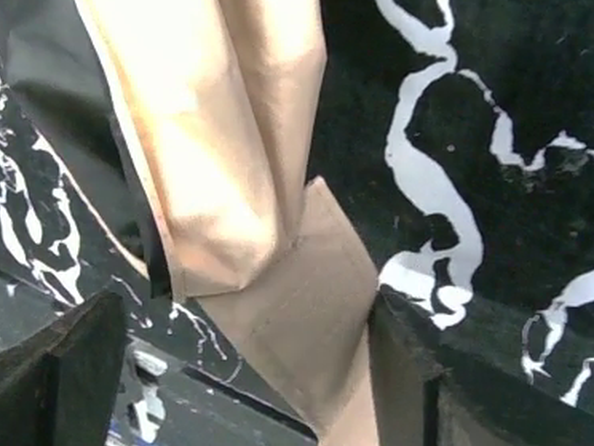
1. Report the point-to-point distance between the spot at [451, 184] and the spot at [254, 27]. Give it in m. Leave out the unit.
0.06
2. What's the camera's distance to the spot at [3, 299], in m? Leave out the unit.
0.29
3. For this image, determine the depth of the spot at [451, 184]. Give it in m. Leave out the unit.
0.14
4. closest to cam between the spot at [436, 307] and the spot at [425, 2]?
spot at [425, 2]
